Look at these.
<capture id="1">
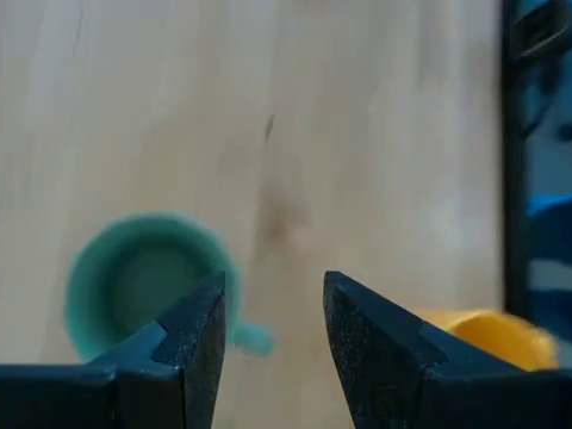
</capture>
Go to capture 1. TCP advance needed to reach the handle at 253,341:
6 inches
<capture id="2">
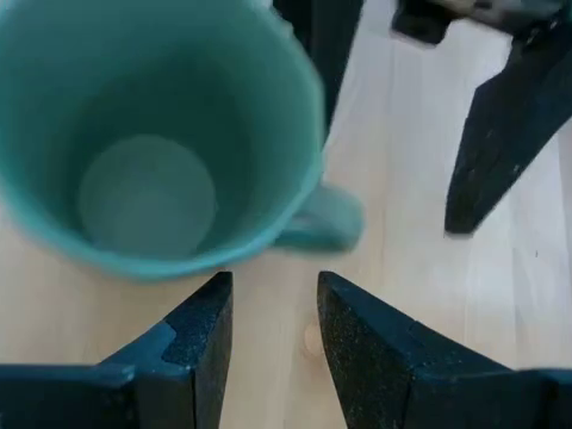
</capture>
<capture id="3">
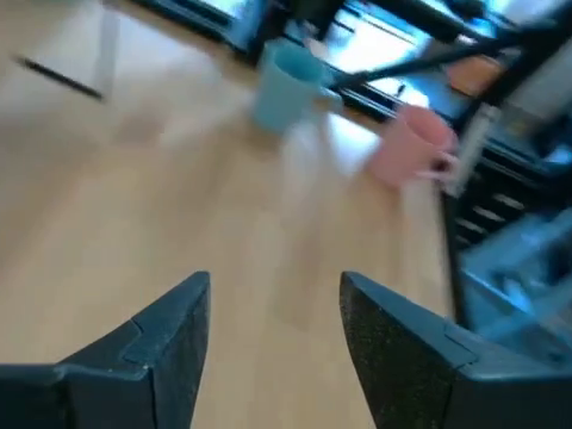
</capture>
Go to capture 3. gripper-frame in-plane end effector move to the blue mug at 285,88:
Right 2 inches; up 2 inches
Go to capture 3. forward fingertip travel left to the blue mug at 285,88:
17 inches
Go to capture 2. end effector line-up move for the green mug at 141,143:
Left 2 inches; up 1 inch
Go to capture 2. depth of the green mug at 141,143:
7 inches
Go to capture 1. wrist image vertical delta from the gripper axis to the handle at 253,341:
Down 5 inches
